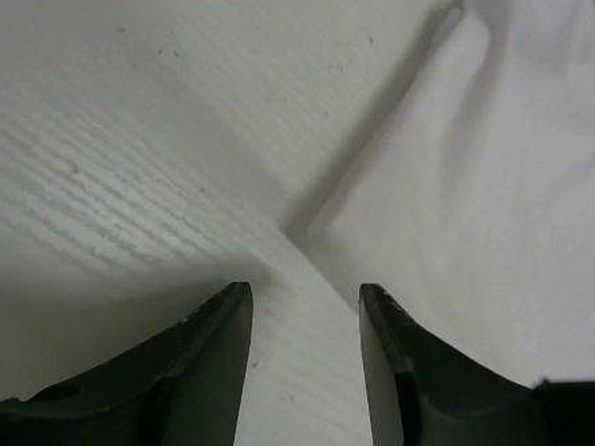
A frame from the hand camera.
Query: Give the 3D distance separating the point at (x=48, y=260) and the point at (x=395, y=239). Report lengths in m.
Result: ~0.12 metres
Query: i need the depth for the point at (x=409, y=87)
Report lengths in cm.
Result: ~20 centimetres
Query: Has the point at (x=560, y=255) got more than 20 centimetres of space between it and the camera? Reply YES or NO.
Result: YES
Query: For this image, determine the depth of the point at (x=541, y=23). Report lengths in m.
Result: ~0.26 metres
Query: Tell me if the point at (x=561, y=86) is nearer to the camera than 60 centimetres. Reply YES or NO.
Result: YES
